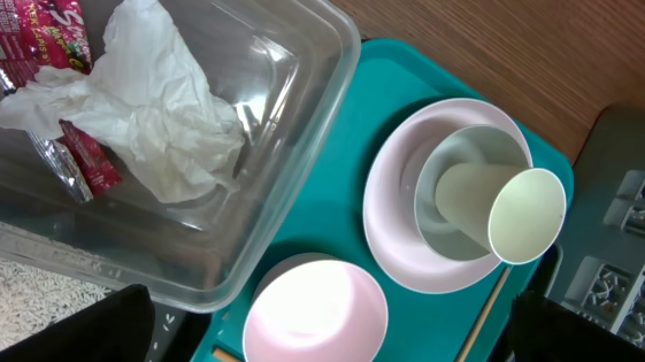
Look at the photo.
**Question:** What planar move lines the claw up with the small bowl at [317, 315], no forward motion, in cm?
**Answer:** The in-plane displacement between the gripper axis and the small bowl at [317, 315] amounts to 1.4 centimeters to the left and 19.1 centimeters down.

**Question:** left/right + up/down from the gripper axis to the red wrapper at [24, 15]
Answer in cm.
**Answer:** The in-plane displacement from the gripper axis to the red wrapper at [24, 15] amounts to 17.9 centimeters to the left and 6.0 centimeters up.

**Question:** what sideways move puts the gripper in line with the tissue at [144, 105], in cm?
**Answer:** The horizontal offset in the image from the tool tip to the tissue at [144, 105] is 12.2 centimeters to the left.

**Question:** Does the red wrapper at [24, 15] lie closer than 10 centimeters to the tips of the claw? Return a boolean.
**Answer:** False

